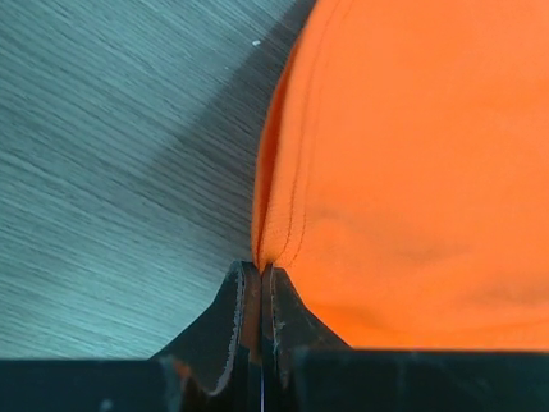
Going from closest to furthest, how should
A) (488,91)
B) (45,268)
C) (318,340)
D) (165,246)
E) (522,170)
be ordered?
1. (318,340)
2. (45,268)
3. (165,246)
4. (488,91)
5. (522,170)

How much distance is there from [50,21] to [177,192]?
86mm

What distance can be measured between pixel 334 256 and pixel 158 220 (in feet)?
0.302

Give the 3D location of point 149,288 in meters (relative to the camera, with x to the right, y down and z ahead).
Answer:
(-0.058, 0.038, 0.232)

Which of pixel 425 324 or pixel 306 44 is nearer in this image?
pixel 306 44

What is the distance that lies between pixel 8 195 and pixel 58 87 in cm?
4.7

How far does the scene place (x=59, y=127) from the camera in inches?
7.99

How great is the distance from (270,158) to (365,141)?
0.179 feet

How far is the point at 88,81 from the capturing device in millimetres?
204

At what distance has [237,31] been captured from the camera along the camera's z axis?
22.7 cm

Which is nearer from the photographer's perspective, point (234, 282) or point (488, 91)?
point (234, 282)

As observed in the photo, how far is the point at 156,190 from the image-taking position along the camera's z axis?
0.225 meters

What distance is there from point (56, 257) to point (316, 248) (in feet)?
0.400

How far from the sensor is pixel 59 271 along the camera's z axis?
0.700ft

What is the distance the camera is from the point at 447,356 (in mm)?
34

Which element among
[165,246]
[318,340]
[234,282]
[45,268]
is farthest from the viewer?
[165,246]

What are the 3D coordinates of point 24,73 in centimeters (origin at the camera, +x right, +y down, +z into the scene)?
(-9.7, -5.1, 19.4)

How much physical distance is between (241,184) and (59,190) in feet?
0.266

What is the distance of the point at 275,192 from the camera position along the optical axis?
0.234 meters

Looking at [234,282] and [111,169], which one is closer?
[234,282]

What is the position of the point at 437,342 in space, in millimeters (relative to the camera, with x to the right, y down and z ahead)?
(98, 82, 300)

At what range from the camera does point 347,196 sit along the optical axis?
258 mm

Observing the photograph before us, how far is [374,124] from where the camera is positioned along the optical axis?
0.849 feet
